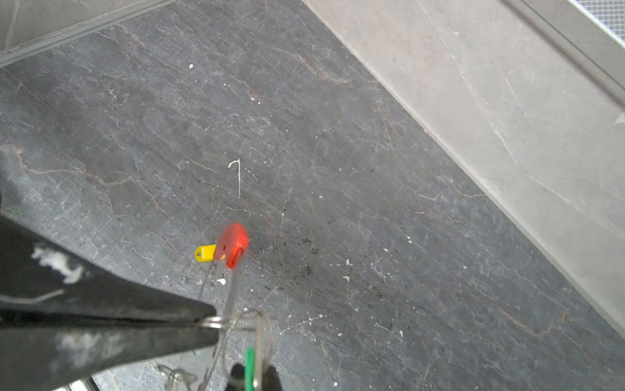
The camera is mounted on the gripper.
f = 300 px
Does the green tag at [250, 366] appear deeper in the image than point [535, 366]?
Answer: No
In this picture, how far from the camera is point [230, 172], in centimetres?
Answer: ~48.3 cm
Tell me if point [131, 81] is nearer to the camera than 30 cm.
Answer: No
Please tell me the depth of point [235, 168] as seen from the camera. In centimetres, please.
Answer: ~49.0 cm
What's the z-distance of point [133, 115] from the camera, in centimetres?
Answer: ~46.0 cm
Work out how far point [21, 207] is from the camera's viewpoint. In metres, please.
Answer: ~0.347 m
